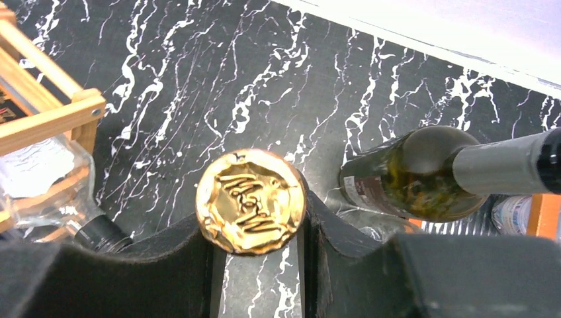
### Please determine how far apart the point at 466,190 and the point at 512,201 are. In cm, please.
They're about 25.0 cm apart.

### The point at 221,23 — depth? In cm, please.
About 41.3 cm from the camera.

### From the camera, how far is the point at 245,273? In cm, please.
It's roughly 38.1 cm from the lens.

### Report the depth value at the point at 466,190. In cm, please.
Close to 17.1 cm.

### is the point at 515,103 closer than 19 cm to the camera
Nope.

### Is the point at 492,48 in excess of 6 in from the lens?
Yep.

